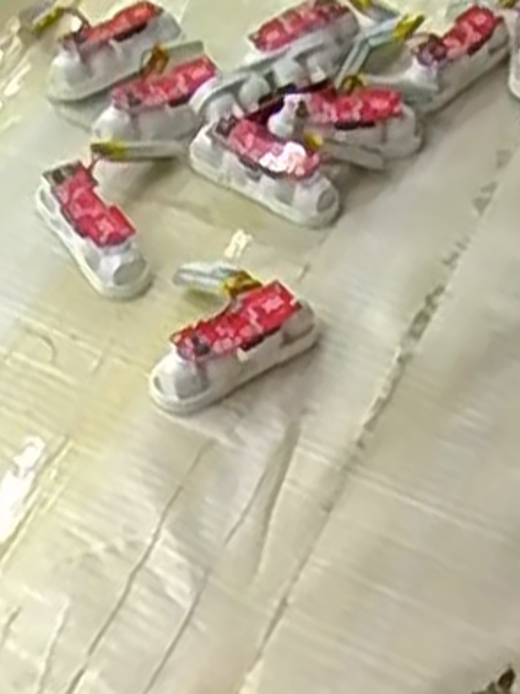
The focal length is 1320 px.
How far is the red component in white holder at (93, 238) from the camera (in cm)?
47.3
